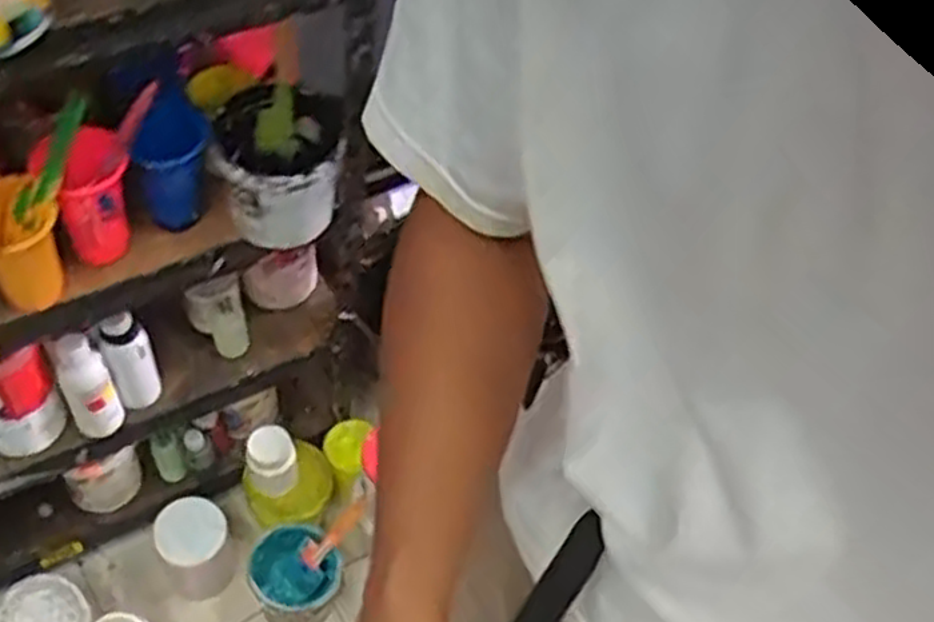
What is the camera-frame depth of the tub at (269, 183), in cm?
96.3
